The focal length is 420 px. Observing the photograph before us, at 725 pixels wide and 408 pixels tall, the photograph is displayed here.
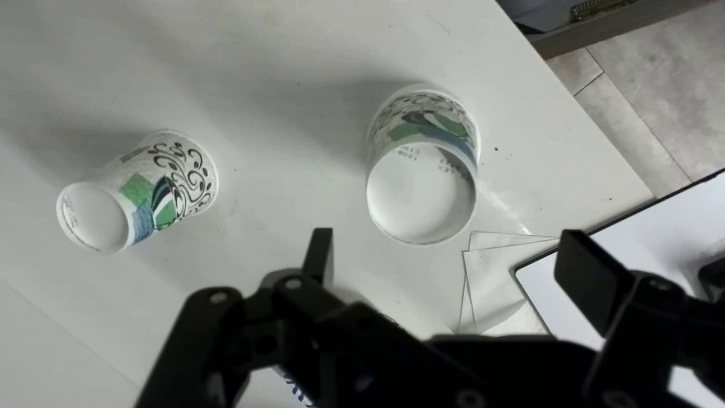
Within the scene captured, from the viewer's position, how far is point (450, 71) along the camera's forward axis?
0.347 m

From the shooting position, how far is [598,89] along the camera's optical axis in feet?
3.684

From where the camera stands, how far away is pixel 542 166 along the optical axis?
1.202ft

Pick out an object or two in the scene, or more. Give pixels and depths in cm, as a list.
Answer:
- lone cup (170, 181): 34.9 cm

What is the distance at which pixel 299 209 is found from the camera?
0.411 m

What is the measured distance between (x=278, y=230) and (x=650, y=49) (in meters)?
1.137

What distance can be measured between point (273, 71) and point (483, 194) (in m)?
0.218

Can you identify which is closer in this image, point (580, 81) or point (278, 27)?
point (278, 27)

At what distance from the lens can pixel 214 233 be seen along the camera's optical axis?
43.4 centimetres

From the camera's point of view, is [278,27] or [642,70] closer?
[278,27]

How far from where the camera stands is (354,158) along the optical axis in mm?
385

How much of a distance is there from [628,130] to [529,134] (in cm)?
99.6

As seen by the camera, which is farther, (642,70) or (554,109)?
(642,70)

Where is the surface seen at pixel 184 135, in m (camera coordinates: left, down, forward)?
(0.173, -0.068, 0.397)

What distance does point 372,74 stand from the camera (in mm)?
356

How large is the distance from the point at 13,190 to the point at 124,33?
0.227 m

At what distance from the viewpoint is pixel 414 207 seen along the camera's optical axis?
23.9 cm

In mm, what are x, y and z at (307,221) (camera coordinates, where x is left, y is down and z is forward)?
(59, 16, 415)
